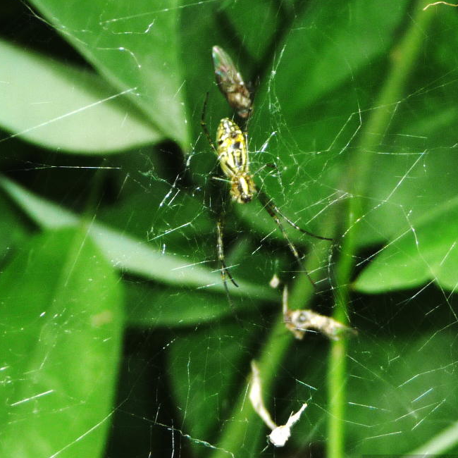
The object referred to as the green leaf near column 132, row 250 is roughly 5 cm long.
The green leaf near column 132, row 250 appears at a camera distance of 8 cm.
